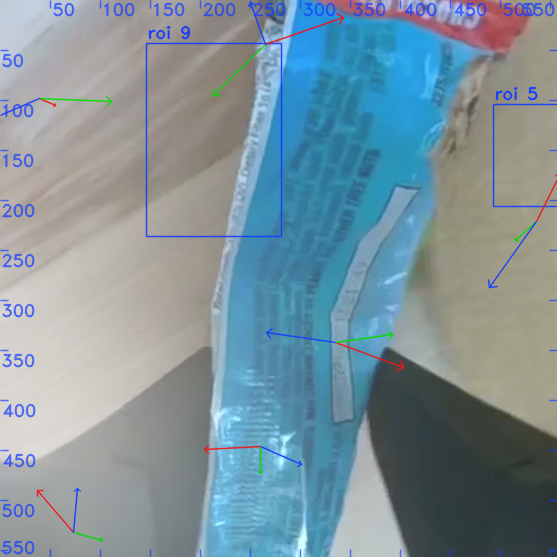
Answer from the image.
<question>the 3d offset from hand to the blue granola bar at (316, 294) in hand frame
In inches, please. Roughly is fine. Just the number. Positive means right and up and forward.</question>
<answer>0, 1, -1</answer>
